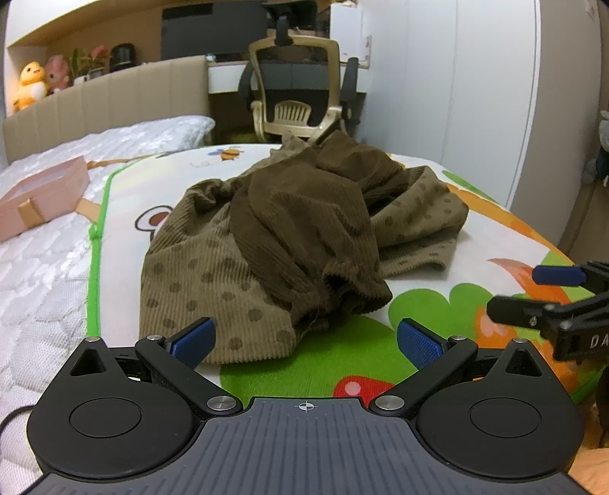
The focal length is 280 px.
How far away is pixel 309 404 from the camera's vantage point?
6.1cm

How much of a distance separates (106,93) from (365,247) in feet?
5.393

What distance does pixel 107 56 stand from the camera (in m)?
1.220

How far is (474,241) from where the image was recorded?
12.71 inches

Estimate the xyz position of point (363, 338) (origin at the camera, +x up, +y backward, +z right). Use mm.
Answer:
(-60, -204, 44)

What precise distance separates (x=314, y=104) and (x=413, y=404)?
1.489 meters

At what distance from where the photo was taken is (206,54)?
139.9 centimetres

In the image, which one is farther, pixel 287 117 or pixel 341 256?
pixel 287 117

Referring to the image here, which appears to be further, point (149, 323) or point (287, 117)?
point (287, 117)

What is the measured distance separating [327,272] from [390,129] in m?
1.471

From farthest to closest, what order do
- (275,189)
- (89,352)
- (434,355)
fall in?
(275,189) → (434,355) → (89,352)

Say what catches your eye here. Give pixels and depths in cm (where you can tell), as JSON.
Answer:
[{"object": "clothes", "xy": [289, 236], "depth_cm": 22.4}, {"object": "bed", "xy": [46, 267]}]

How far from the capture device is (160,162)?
20.35 inches

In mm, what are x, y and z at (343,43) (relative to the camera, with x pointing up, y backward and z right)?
(1317, -1418, 241)

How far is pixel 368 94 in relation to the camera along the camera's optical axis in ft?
5.051

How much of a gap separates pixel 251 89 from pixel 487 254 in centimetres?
144.2

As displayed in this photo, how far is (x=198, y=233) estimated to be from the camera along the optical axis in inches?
10.59

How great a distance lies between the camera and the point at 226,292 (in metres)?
0.204
